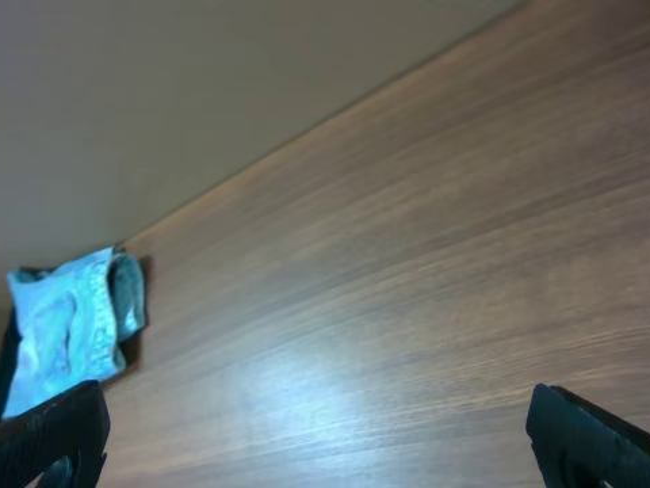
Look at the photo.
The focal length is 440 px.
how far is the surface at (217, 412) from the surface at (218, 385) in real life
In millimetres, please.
31 millimeters

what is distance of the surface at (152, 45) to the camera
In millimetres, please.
412 millimeters

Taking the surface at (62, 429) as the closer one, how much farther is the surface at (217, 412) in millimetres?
450 millimeters

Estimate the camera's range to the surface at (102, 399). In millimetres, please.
94 millimeters

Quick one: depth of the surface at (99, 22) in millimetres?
380 millimeters

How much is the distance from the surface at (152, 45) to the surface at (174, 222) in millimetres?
335 millimeters

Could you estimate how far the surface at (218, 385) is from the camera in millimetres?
540 millimeters

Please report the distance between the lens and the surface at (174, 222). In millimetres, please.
700 millimeters

